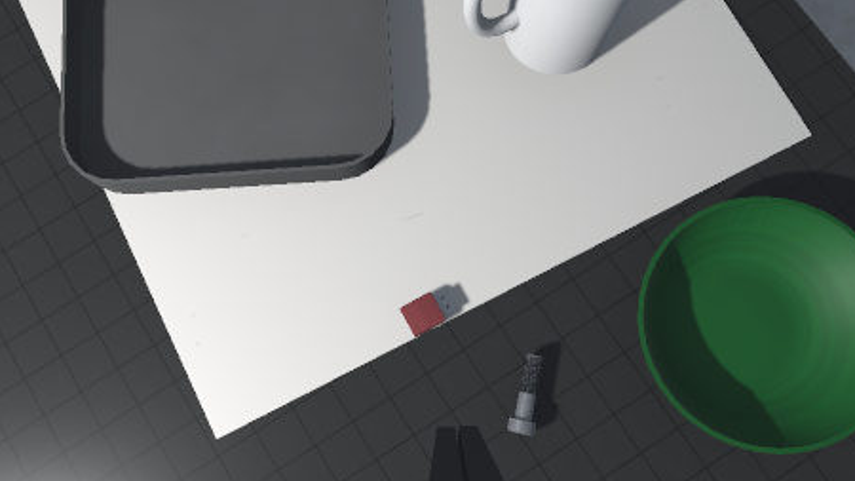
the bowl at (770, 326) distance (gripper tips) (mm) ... 297
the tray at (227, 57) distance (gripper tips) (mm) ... 334
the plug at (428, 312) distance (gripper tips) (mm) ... 212
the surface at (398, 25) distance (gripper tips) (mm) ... 326
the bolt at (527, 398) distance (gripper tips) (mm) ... 212
